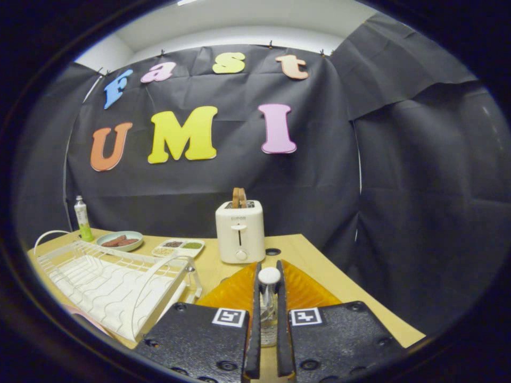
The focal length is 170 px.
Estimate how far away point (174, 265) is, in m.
0.261
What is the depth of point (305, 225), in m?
0.775
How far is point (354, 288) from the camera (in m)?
0.255
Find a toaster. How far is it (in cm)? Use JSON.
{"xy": [240, 229], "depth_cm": 37.9}
